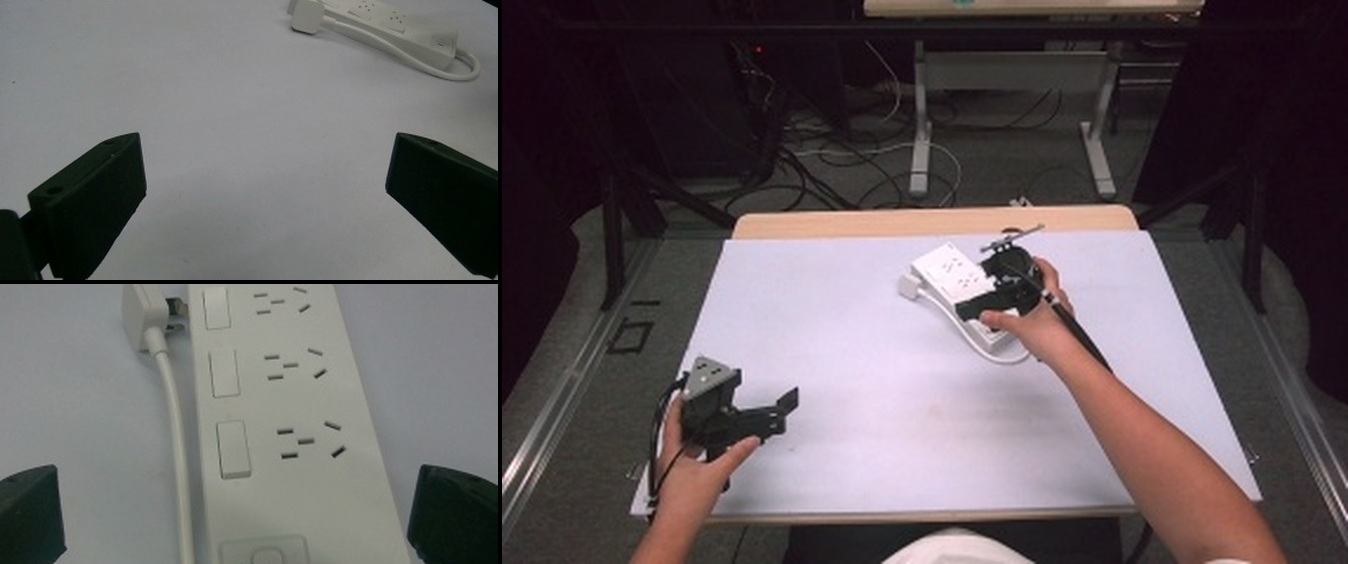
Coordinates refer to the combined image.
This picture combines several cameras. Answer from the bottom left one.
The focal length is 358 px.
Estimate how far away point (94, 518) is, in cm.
19.2
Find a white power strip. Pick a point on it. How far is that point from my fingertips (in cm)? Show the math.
Where the fingertips would meet: pixel (229, 474), depth ≈ 11.2 cm
White power strip: pixel (302, 455), depth ≈ 16.9 cm
Forward = object depth − fingertip depth = 16.9 − 11.2 = 5.7 cm
Right of the fingertips ≈ 3.9 cm
Down from the fingertips ≈ -0.6 cm
Straight-line distance = √(forward² + right² + down²) = √(5.7² + 3.9² + (-0.6)²) = 6.9 cm
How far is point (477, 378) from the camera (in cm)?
20.2
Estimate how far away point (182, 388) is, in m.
0.217
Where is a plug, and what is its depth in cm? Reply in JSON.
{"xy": [144, 310], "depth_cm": 19.8}
